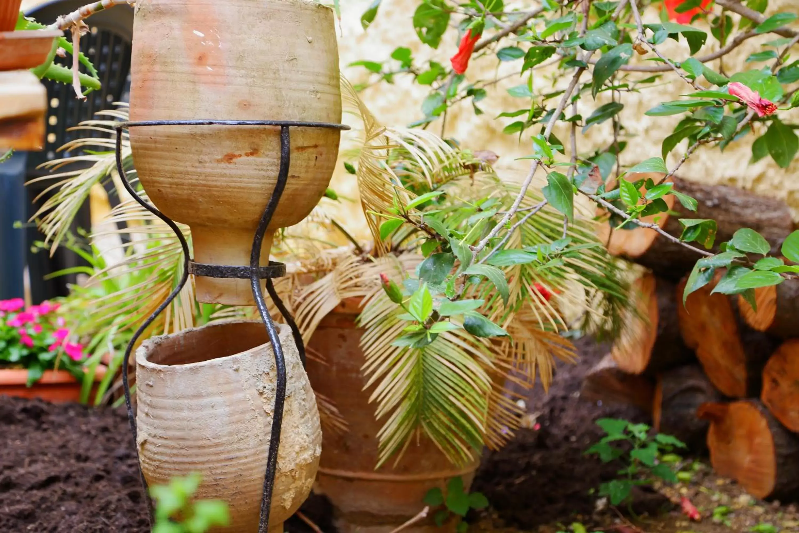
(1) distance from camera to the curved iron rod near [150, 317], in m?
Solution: 1.56 m
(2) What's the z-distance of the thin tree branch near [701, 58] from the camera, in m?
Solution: 1.76 m
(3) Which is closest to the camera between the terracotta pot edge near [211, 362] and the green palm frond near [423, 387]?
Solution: the terracotta pot edge
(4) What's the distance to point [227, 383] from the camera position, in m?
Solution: 1.45 m
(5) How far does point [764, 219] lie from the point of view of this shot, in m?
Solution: 2.12 m
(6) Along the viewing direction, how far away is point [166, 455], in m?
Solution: 1.47 m
